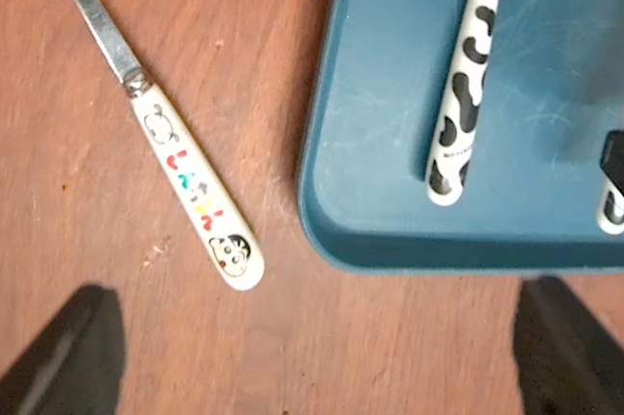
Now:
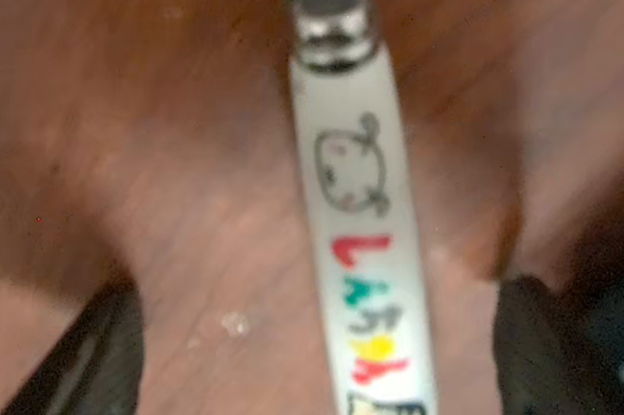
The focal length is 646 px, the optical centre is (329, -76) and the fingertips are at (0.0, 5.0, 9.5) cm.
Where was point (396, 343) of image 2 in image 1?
[212, 201]
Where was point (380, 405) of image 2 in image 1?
[221, 240]
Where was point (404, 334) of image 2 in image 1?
[214, 196]
